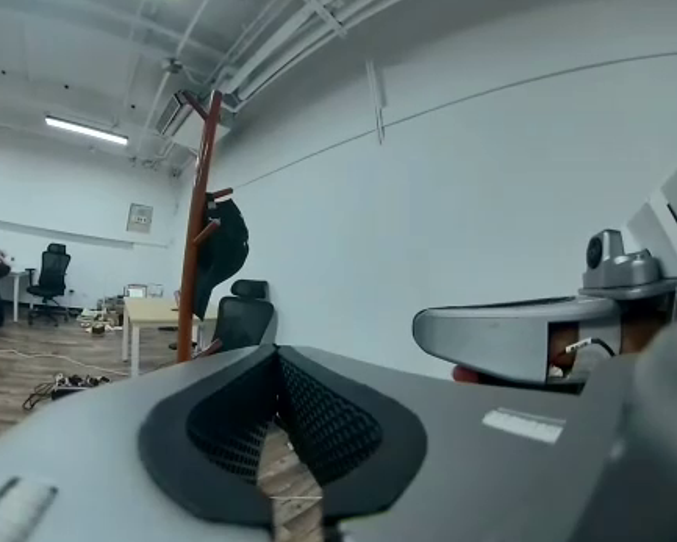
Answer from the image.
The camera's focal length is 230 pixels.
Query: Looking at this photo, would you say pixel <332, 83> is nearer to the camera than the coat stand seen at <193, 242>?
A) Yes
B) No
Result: B)
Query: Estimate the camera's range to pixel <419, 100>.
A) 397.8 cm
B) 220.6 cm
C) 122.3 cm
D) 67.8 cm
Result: C)
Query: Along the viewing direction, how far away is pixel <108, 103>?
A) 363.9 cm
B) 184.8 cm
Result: B)
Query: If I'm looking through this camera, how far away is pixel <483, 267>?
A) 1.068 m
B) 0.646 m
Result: A)
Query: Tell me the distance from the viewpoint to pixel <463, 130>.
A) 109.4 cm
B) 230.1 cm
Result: A)
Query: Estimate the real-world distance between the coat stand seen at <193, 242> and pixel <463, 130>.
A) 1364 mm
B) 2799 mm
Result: A)
